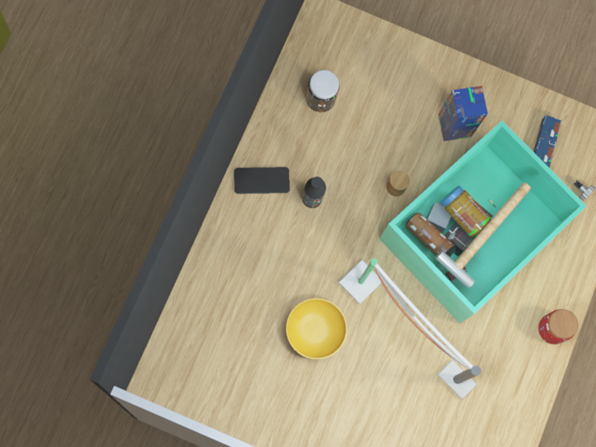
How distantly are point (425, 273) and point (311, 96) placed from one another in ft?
1.775

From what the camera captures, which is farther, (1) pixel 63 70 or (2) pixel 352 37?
(1) pixel 63 70

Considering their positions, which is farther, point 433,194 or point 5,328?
point 5,328

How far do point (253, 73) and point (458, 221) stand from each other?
639mm

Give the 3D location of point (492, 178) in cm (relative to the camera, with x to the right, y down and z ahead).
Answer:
(51.1, -11.9, 301.9)

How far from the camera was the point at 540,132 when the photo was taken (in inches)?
119.20

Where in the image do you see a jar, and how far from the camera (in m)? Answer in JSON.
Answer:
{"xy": [322, 91], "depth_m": 2.921}

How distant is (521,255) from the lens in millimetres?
2976

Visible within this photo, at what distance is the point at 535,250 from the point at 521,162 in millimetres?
257

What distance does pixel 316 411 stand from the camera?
9.355 feet

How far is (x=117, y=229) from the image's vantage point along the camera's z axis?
11.817ft

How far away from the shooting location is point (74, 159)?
3643mm

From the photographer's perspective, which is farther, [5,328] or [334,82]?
[5,328]

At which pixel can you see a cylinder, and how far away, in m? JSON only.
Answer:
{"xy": [398, 183], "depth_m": 2.931}

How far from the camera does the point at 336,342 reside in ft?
9.441

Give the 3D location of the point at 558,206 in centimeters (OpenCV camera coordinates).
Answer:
(67.1, -4.3, 295.1)

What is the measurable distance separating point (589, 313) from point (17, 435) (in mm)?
1816

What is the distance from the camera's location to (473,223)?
2.841 metres

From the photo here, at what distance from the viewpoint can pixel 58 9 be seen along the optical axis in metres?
3.756
